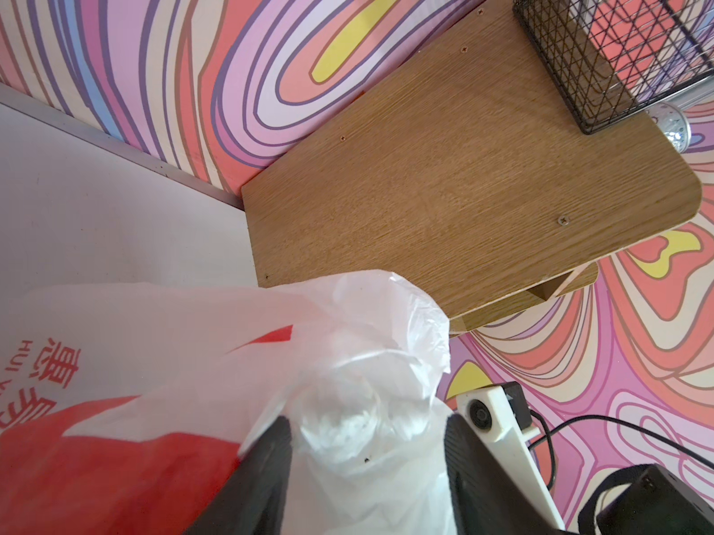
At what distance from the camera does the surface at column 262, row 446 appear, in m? Estimated at 0.079 m.
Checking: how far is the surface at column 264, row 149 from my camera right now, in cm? 39.6 cm from the camera.
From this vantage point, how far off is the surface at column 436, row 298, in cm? Roughly 27.2 cm from the viewpoint.
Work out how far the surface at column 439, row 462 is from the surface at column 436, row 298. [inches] I get 6.6 in.
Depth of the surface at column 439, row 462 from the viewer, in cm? Somewhere near 11.7 cm.
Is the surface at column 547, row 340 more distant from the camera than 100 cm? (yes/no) No
